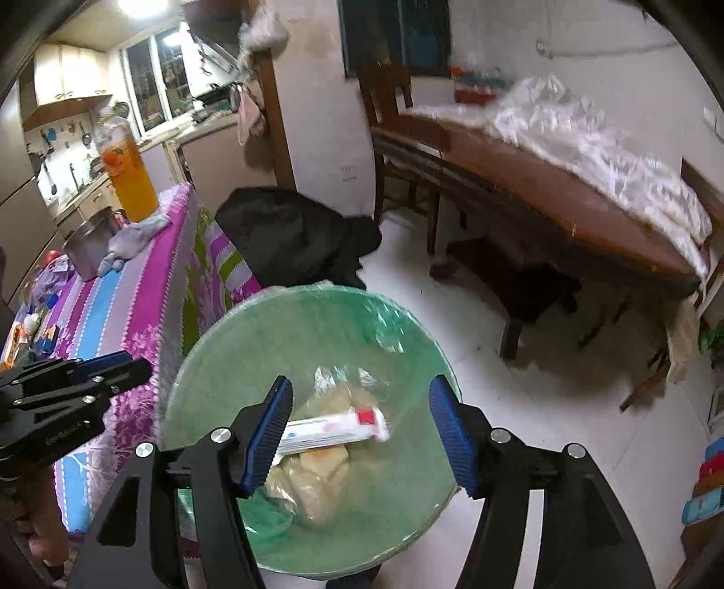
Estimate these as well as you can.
The distance from the camera to the point at (240,150) is 1289 mm.
The point at (157,404) has a depth from the camera of 192 mm.
Depth-wise, of the point at (252,447) and the point at (355,124), the nearer is the point at (252,447).
The camera is separated from the point at (175,458) by 60 mm.
The point at (463,344) appears at a camera distance of 1003 mm.
The distance from the camera to the point at (412,311) comes out to 1145 mm.
A straight line from the point at (463,344) to the point at (157,404) would be 992 mm long.
